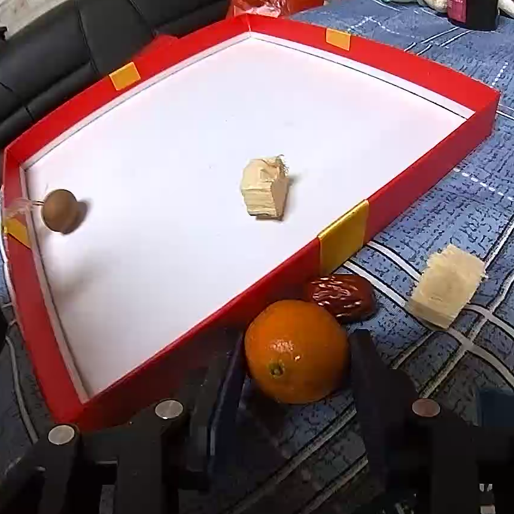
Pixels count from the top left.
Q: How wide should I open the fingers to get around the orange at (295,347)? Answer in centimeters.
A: Approximately 2.9cm.
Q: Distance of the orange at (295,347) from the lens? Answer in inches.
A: Approximately 3.8in.
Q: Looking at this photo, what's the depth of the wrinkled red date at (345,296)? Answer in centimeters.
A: Approximately 11.9cm.
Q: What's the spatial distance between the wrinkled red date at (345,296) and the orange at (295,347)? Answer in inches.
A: Approximately 1.2in.
